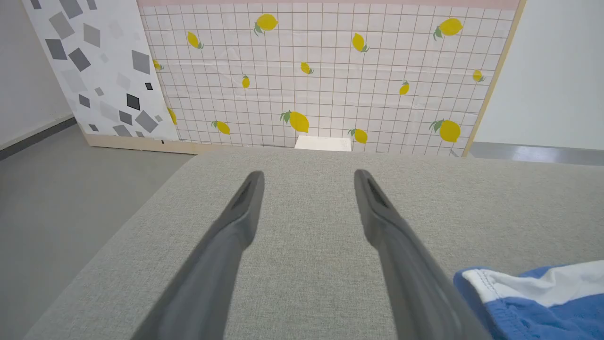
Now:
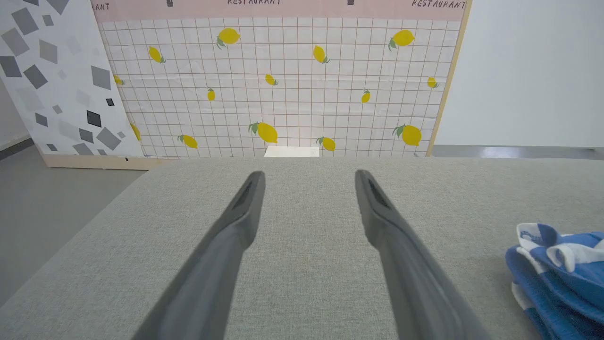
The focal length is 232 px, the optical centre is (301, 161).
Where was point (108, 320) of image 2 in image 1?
hidden
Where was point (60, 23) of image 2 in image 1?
[104, 7]
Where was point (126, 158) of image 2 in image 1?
[162, 141]
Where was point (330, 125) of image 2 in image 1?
[363, 117]
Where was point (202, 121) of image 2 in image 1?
[236, 107]
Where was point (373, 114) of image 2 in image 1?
[411, 106]
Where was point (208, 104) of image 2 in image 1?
[243, 91]
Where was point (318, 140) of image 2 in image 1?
[350, 131]
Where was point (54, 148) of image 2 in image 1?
[96, 128]
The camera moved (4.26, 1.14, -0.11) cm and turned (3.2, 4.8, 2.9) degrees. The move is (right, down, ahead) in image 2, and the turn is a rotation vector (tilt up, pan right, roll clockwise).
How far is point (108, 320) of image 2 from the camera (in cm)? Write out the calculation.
Same point in image 1: hidden, so can't triangulate
Depth by eye: about 19.4 cm
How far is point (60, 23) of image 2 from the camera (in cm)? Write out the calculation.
Same point in image 1: (104, 7)
Lens distortion: too large to triangulate
Depth by eye: about 76.1 cm
